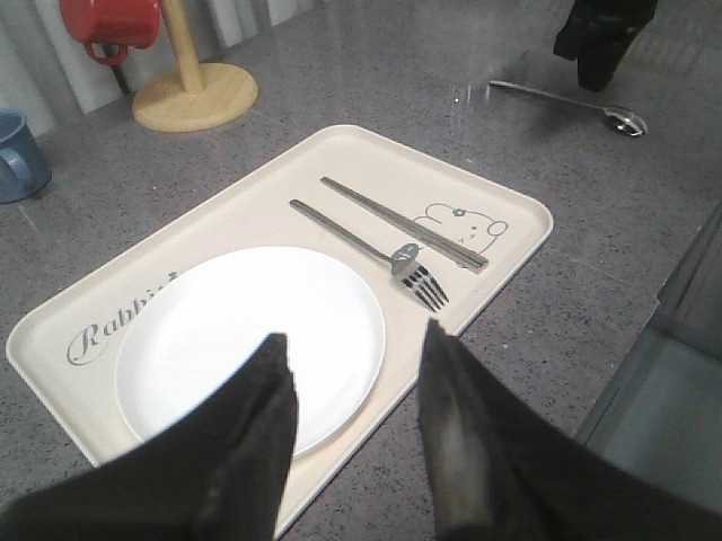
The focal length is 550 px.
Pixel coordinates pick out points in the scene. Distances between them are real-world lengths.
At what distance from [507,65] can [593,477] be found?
0.688 meters

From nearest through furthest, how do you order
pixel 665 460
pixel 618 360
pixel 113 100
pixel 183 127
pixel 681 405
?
pixel 618 360
pixel 183 127
pixel 113 100
pixel 665 460
pixel 681 405

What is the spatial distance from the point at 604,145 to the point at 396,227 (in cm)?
23.7

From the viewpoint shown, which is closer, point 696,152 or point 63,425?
point 63,425

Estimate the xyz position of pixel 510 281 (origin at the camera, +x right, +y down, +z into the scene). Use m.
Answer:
(0.116, 0.028, 0.434)

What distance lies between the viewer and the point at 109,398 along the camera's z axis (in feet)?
1.235

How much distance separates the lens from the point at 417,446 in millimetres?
340

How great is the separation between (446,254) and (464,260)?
1.6 cm

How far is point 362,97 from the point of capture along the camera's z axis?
2.165ft

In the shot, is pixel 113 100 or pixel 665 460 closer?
pixel 113 100

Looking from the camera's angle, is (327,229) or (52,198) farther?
(52,198)

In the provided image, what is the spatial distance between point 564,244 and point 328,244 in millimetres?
197

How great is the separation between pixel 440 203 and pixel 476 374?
0.415m

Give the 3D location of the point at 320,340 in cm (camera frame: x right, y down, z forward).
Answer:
(-2.9, 6.8, 39.5)

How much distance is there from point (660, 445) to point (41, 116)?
1134 mm

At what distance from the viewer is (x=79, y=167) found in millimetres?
590

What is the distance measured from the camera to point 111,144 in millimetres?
620

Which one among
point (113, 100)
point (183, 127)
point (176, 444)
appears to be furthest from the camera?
point (113, 100)

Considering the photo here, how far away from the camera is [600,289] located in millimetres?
422

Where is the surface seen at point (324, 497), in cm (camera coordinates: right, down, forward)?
(-2.2, 14.6, 32.2)

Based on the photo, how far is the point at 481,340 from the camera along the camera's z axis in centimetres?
39.4

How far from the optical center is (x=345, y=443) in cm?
34.1

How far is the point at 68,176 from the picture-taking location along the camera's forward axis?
22.81 inches
